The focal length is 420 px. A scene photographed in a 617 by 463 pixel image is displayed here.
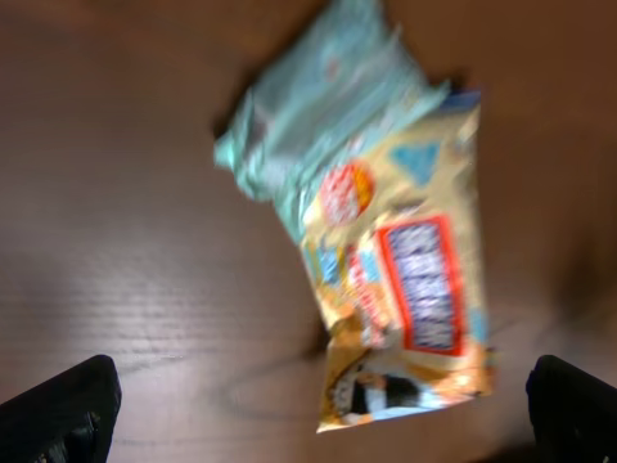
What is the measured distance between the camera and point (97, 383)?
0.298 feet

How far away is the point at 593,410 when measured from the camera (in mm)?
69

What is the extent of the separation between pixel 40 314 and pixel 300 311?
0.515 feet

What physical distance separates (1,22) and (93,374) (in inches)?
6.85

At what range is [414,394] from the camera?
0.825 feet

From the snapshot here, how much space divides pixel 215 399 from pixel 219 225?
13.2cm

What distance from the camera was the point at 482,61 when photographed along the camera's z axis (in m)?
0.277

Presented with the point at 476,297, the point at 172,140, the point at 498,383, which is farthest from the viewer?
the point at 498,383

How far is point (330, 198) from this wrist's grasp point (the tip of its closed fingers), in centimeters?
14.9

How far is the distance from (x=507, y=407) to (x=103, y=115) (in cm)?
47.6

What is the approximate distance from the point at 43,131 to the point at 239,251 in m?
0.120

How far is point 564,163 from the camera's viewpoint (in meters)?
0.345

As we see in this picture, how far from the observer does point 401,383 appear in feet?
0.837

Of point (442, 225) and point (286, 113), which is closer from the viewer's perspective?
point (286, 113)

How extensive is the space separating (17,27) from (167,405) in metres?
0.233

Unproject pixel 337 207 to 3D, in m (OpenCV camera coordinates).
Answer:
(0.017, -0.014, 0.238)

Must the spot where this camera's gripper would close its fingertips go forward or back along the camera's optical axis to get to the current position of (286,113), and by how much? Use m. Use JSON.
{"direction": "forward", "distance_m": 0.114}

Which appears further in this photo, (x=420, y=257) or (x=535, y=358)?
(x=535, y=358)

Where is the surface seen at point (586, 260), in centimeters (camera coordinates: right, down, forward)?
(28.0, 2.9, 41.0)

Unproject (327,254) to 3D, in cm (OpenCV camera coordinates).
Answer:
(1.2, 1.4, 25.6)

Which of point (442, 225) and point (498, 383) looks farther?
point (498, 383)

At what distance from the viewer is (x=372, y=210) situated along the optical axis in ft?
0.783

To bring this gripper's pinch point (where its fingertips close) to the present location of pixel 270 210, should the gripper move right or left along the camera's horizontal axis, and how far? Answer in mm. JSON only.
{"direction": "left", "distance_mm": 25}

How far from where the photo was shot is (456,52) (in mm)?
267

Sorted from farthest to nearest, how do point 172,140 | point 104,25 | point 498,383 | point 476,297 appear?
1. point 498,383
2. point 476,297
3. point 172,140
4. point 104,25

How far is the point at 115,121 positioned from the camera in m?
0.211

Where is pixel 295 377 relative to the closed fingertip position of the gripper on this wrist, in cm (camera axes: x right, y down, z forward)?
(-1.2, 7.8, 22.4)
